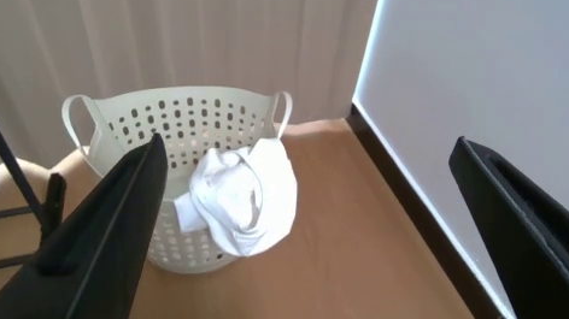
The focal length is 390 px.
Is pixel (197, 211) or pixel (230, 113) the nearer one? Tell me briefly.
Between pixel (197, 211) and pixel (230, 113), the lens is nearest to pixel (197, 211).
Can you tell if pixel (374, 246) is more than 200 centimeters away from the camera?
No
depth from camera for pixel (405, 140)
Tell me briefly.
The camera sees pixel (405, 140) at a depth of 116.0 centimeters.
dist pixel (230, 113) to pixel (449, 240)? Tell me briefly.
The Euclidean distance from pixel (230, 113) to pixel (449, 240) measures 66.5 centimeters.
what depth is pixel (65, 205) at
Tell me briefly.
Measured from the camera, pixel (65, 205) is 110.2 centimeters away.
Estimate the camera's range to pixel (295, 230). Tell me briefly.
Measured from the camera, pixel (295, 230) is 109.4 centimeters away.
